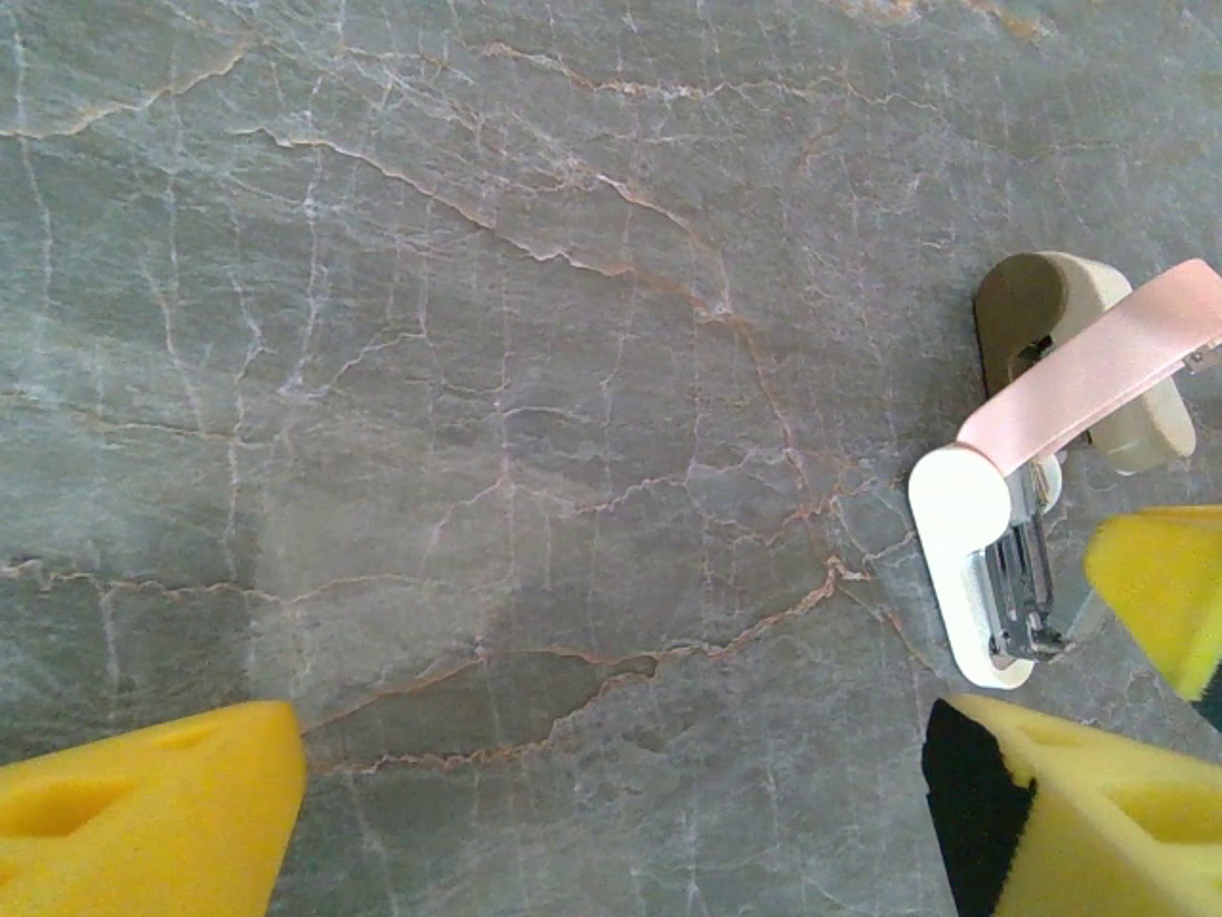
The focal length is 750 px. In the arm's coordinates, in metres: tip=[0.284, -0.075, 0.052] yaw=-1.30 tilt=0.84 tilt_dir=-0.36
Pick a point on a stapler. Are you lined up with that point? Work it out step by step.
Stapler: at (997, 575)
Spot straight below the gripper: (477, 703)
Gap right in the picture ≈ 0.133 m
Gap up in the picture ≈ 0.022 m
Picture right, in the arm's axes = (cos(yaw), sin(yaw)) = (cos(-1.30), sin(-1.30)) = (0.267, -0.964)
Picture up, in the arm's axes = (-sin(yaw), cos(yaw)) = (0.964, 0.267)
Move = gap right × picture right + gap up × picture up = 0.133 × (0.267, -0.964) + 0.022 × (0.964, 0.267) = (0.057, -0.122) m
Goal = tip + move = (0.284, -0.075) + (0.057, -0.122) = (0.341, -0.197) m
Distance to move = √(0.057² + (-0.122)²) = 0.135 m
Lined up (within 0.02 m)? 0.135 ≥ 0.02, so no
